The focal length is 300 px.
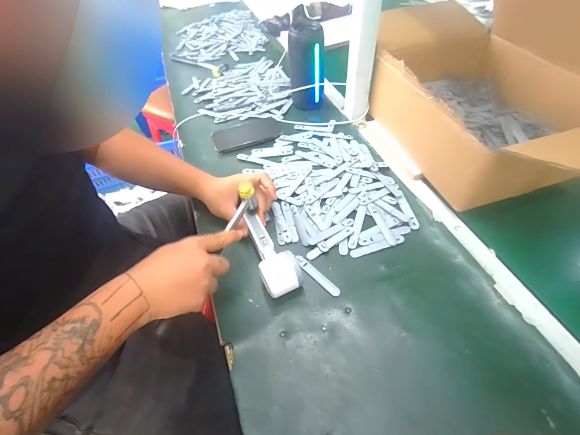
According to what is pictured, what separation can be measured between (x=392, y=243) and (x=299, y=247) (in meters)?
0.159

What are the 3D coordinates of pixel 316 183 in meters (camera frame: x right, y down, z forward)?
(0.053, -0.068, 0.599)

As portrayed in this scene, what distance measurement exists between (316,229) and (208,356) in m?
0.280

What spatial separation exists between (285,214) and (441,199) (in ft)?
0.977

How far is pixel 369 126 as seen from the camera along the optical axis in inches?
28.00

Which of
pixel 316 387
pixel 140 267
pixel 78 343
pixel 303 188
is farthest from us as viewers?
pixel 303 188

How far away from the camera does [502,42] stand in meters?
0.634

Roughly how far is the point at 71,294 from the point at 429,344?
1.554 feet

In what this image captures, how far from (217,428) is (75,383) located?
277 mm

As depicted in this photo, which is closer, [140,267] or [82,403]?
[140,267]

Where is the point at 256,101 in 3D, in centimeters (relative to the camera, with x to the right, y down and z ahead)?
(-8.9, -31.3, 80.2)

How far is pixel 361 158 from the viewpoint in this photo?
2.065ft

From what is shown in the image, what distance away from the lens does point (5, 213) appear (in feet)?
0.904

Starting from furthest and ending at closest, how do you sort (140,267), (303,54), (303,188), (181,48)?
(181,48), (303,54), (303,188), (140,267)

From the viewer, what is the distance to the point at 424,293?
44.5 cm

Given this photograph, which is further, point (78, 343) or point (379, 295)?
point (379, 295)

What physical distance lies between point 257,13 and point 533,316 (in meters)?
1.785

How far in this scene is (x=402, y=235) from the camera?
1.688 ft

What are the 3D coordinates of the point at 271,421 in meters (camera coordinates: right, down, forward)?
(-0.023, 0.252, 0.366)

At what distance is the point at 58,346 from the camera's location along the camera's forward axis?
27.5cm

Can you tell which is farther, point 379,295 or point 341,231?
point 341,231

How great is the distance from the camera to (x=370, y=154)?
2.082 feet

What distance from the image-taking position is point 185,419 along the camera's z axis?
458mm
